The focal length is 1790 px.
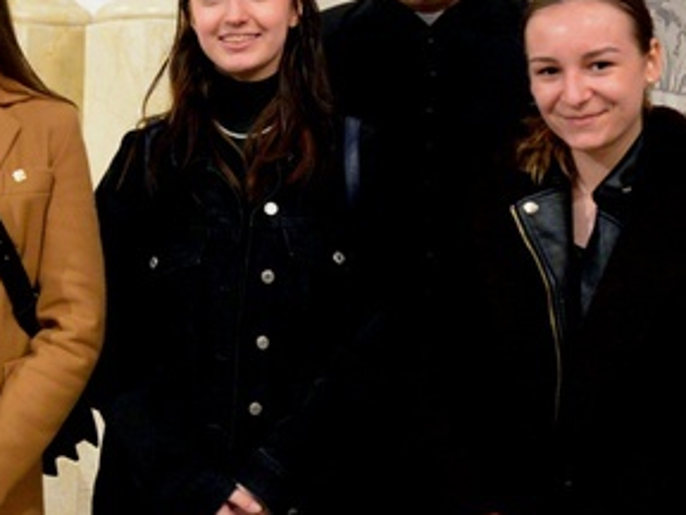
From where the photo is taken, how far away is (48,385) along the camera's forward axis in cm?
272

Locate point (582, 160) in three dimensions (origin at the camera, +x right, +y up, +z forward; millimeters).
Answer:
(345, 139, 2618)

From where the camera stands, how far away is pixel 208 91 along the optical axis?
9.43 ft

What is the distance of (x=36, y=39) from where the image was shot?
5.24 m

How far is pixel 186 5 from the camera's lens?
286 cm

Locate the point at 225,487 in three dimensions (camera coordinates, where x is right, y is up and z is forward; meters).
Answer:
(-0.18, -0.35, 2.70)

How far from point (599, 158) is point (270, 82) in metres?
0.57

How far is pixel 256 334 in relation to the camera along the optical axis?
2.77m

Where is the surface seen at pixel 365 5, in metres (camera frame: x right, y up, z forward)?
(0.04, 0.47, 3.38)

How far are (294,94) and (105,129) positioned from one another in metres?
2.42

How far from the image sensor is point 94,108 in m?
5.24

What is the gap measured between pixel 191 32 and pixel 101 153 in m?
2.34

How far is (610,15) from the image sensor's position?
8.34 ft

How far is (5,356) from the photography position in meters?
2.77

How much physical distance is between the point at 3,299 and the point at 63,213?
166mm

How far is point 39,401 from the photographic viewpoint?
2706 millimetres
